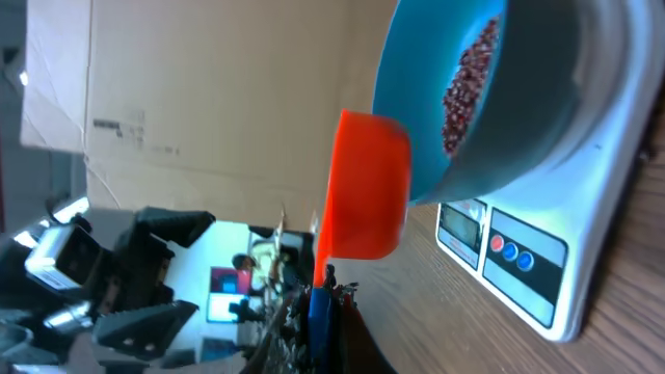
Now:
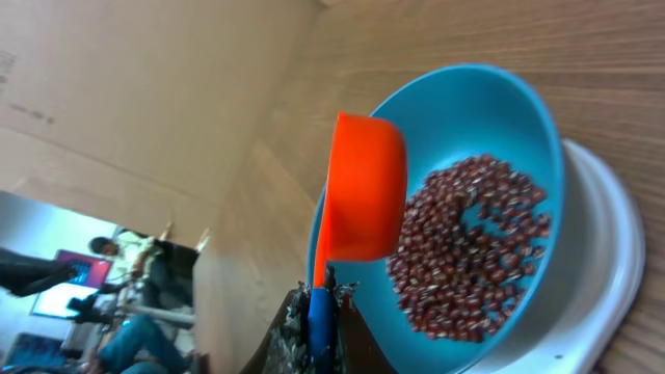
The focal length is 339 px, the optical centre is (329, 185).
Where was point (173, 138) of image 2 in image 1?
[266, 139]
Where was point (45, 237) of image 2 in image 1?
[201, 262]
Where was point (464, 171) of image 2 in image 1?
[488, 34]
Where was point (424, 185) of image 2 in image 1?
[460, 65]
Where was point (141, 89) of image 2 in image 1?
[232, 105]
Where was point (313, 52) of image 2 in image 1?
[362, 18]
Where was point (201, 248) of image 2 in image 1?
[314, 230]
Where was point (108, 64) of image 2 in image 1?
[203, 93]
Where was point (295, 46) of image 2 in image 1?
[346, 21]
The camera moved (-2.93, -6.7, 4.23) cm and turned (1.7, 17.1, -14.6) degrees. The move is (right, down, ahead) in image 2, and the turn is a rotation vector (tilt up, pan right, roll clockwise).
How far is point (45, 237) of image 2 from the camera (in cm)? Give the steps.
In image 1: (201, 262)
Lens distortion: small
Corrected for the turn = (201, 262) rotated by (-1.7, -17.1, 14.6) degrees = (44, 232)
Disparity in y = 232 - 237 = -5 px, too small to triangulate
Estimated depth: about 314.3 cm
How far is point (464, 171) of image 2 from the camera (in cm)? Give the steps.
In image 1: (488, 34)
Lens distortion: small
Corrected for the turn = (488, 34) rotated by (-1.7, -17.1, 14.6) degrees = (404, 88)
Disparity in y = 88 - 171 = -83 px
Pixels from centre = 88 - 185 = -97 px
Depth = (focal length * move down - pixels from centre * move ahead) / disparity = (339 * (-6.7) - (-97) * 4.23) / (-83) = (-2271.3 - (-410.31)) / (-83) = -1860.99 / (-83) = 22.4 cm
